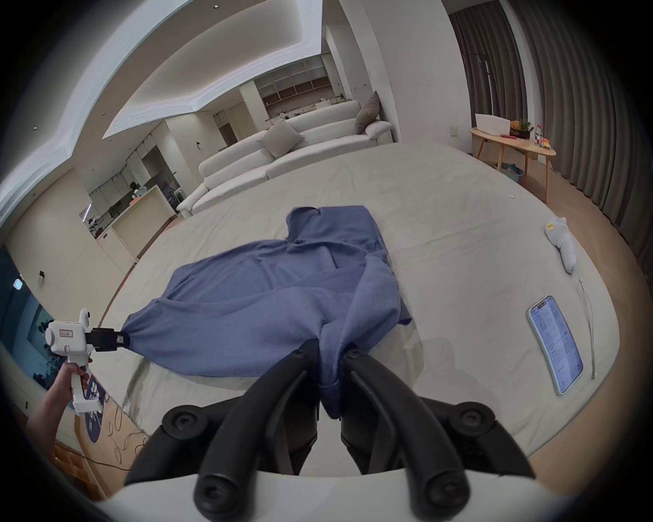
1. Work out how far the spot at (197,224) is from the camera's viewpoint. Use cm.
I'd estimate 88.0 cm.
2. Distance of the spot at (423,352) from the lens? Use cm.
The depth is 21.1 cm.
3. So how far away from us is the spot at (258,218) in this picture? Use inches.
Estimated at 24.4 in.
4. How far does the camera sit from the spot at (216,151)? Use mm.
Its depth is about 4910 mm.
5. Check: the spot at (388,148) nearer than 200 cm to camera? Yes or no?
Yes.
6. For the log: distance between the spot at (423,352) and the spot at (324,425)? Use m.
The distance is about 0.157 m.
